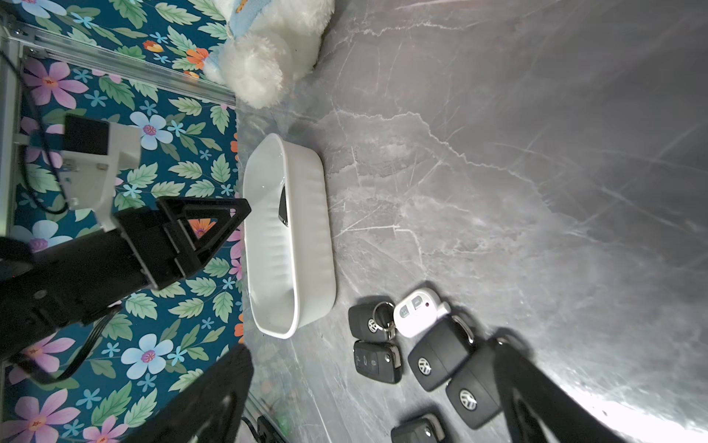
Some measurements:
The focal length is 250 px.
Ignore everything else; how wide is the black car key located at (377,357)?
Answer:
My estimate is 3.5 cm.
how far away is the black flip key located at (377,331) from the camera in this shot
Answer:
Somewhere near 25.1 cm.
